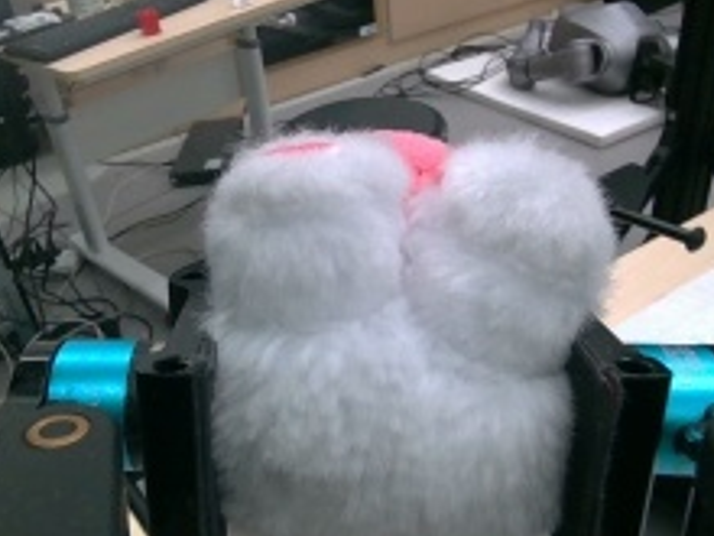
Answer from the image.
So is the plush toy at x=400, y=378 further from the camera than 10cm, would you say? Answer yes or no.
Answer:
No.
how far is the plush toy at x=400, y=378 from pixel x=163, y=108 in real life
Answer:
About 184.0cm.
From the camera, how far is pixel x=481, y=258?
Answer:
About 7.9cm.
pixel x=131, y=371 further than 10cm from cam
Answer yes or no.
Answer:
No.
How much distance separates the camera from pixel x=124, y=53?
Answer:
About 120.2cm.
